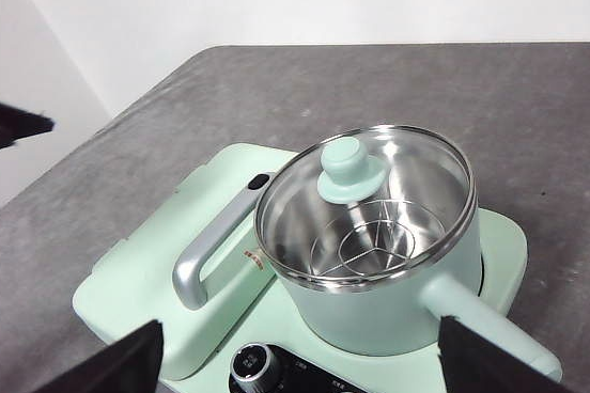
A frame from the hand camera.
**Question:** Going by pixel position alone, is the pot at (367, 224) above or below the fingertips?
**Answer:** above

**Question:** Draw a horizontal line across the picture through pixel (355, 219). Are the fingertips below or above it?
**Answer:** below

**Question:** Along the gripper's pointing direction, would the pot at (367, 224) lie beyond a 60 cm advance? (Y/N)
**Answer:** N

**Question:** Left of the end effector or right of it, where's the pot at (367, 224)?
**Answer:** right

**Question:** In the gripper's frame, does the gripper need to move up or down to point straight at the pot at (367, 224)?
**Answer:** down

